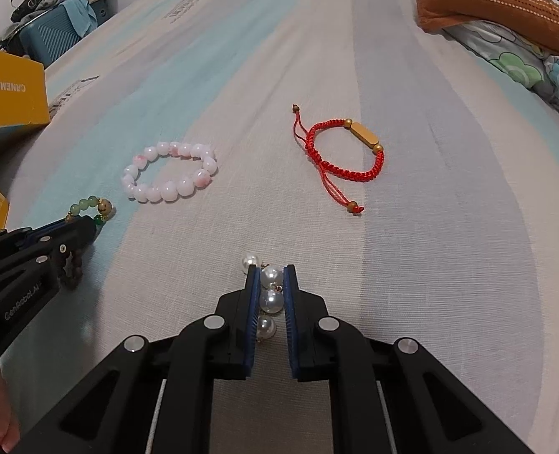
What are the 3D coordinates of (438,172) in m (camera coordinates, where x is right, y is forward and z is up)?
(0.126, 0.171, 0.041)

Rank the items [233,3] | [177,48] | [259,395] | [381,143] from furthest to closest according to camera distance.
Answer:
1. [233,3]
2. [177,48]
3. [381,143]
4. [259,395]

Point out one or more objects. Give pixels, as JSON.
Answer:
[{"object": "pink-white bead bracelet", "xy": [169, 177]}, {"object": "yellow box", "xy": [2, 95]}, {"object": "blue suitcase", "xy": [54, 29]}, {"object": "red cord bracelet", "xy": [351, 152]}]

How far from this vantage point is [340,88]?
0.796 feet

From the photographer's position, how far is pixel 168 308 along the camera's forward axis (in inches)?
5.00

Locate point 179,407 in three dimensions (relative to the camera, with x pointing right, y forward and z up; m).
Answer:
(-0.022, 0.044, -0.041)

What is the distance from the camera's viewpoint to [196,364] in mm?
59

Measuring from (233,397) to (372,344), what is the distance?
7.4cm

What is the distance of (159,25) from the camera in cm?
51.2

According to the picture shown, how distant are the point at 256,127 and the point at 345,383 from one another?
0.198m

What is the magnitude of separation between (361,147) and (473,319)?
0.481 ft

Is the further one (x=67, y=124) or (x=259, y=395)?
(x=67, y=124)

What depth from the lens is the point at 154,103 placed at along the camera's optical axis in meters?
0.249

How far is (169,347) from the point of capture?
7.1cm

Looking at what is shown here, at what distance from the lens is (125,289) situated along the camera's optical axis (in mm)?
133

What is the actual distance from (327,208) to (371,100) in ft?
0.496

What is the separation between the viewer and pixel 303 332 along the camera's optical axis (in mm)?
77

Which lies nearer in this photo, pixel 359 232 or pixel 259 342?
pixel 259 342
